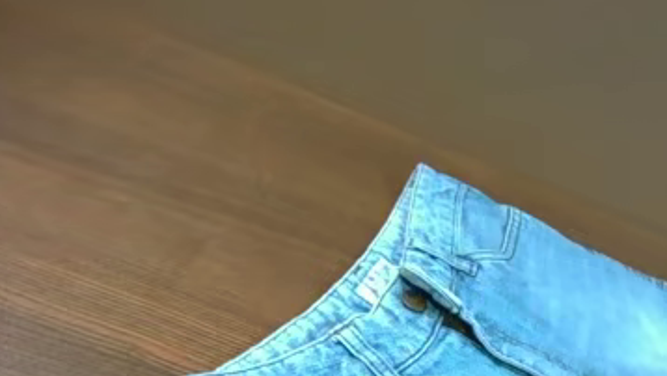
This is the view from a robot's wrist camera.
Say how far the surface at column 205, row 40 is from the surface at column 507, row 36. Spell it out.
twenty-nine centimetres
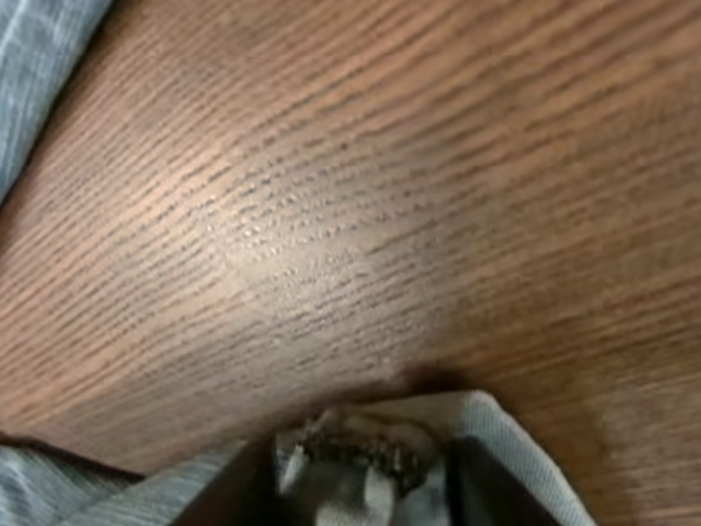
Say how far the surface at column 334, row 191 is from the surface at column 173, row 205. Spell it out.
four centimetres
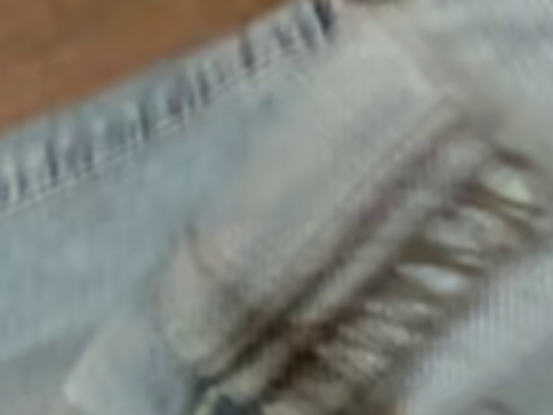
Say how far the surface at column 363, row 146 is from the surface at column 549, row 342. Spell it out.
five centimetres
